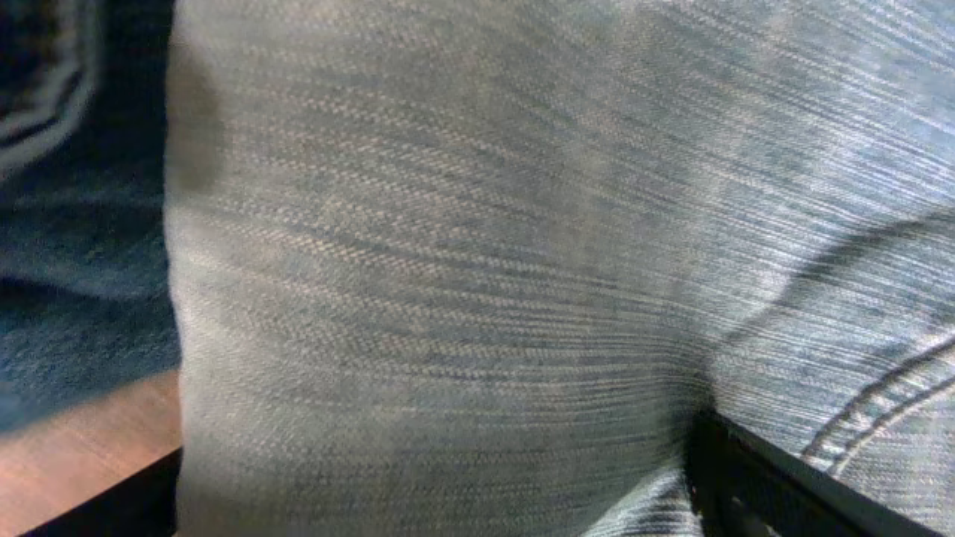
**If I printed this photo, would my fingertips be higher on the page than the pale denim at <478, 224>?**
no

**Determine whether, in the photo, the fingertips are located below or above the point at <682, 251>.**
below

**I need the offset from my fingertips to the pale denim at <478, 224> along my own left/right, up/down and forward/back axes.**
right: 0.1 centimetres; up: 5.2 centimetres; back: 1.7 centimetres

